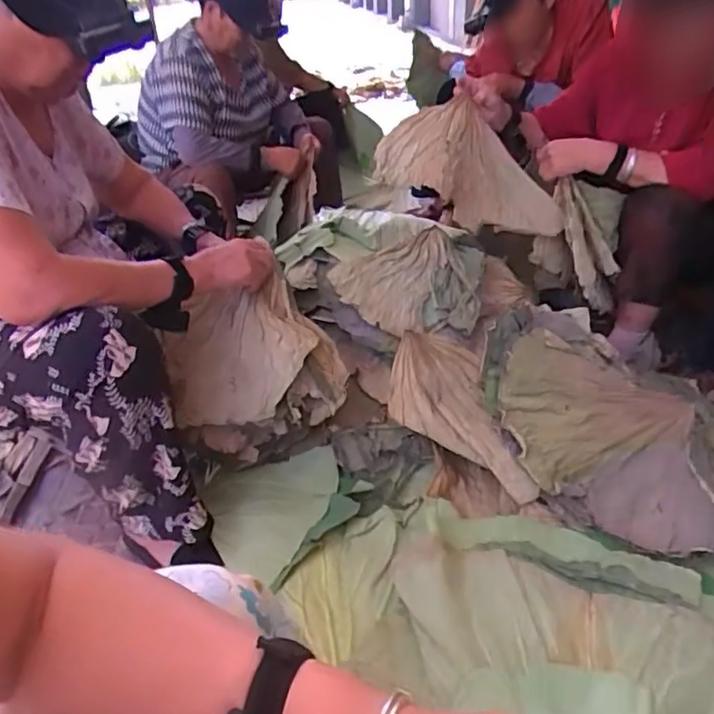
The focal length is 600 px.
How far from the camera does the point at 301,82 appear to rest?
2.488 m

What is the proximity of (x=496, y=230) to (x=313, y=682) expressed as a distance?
0.963 meters

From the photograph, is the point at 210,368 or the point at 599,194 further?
the point at 599,194

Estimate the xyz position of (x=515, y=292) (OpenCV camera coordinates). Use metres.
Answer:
(0.314, -0.127, 1.183)

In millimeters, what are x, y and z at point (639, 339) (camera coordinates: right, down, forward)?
(585, -36, 1232)

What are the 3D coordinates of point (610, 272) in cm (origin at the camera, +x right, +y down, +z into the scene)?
(49.9, -16.6, 117.3)

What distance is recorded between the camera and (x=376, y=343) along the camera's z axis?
0.979 metres

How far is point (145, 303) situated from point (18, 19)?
36.2 cm

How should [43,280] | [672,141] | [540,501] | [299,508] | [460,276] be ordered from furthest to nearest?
1. [672,141]
2. [460,276]
3. [299,508]
4. [540,501]
5. [43,280]

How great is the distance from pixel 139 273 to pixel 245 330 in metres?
0.192

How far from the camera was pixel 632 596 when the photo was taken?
2.532 feet

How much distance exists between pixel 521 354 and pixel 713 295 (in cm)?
48.3

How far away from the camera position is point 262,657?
12.27 inches

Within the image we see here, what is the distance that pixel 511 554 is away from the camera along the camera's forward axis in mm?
814

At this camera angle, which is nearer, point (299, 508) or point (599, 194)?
point (299, 508)

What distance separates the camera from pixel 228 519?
956 millimetres

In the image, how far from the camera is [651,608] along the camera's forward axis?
0.758 m

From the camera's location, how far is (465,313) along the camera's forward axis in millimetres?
1021

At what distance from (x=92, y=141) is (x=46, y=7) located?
32.0 cm

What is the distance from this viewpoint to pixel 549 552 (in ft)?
2.668

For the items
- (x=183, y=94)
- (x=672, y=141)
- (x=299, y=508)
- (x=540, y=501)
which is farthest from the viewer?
(x=183, y=94)

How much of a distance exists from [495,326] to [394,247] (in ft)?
0.809

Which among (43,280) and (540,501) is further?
(540,501)
